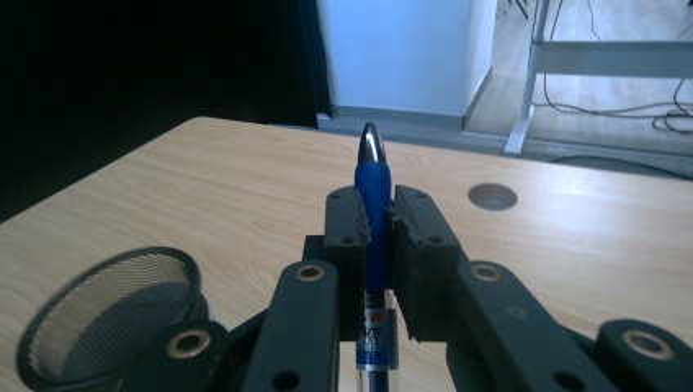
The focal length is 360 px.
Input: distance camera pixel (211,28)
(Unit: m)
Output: 1.411
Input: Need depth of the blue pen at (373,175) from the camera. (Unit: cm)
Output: 10.6
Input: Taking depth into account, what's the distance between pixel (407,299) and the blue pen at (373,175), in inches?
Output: 1.5
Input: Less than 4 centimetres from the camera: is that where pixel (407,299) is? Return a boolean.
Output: false
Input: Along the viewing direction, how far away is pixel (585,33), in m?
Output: 2.458
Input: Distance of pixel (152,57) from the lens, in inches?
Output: 48.4
